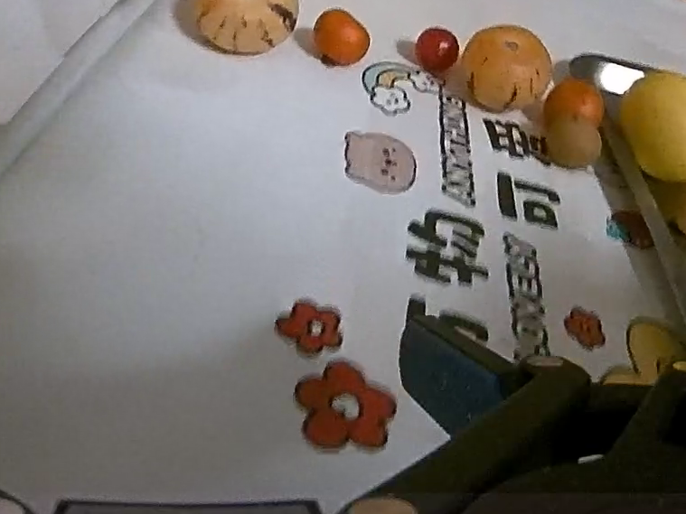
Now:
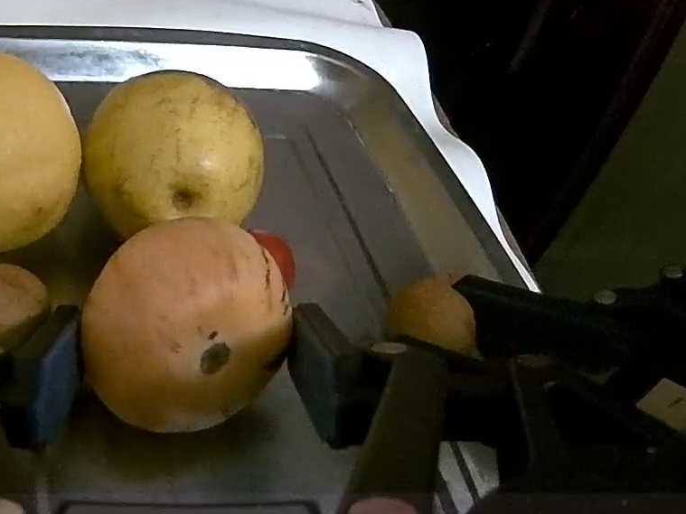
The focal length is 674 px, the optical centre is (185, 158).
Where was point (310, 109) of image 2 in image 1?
out of view
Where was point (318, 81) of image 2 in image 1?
out of view
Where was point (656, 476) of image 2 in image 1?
on the gripper
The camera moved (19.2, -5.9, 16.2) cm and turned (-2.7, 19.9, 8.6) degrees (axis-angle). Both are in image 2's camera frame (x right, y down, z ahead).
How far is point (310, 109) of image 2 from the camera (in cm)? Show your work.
In image 1: out of view, so can't triangulate
Depth ≈ 27.7 cm
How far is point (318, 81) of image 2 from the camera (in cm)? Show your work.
In image 1: out of view, so can't triangulate
Depth ≈ 28.7 cm
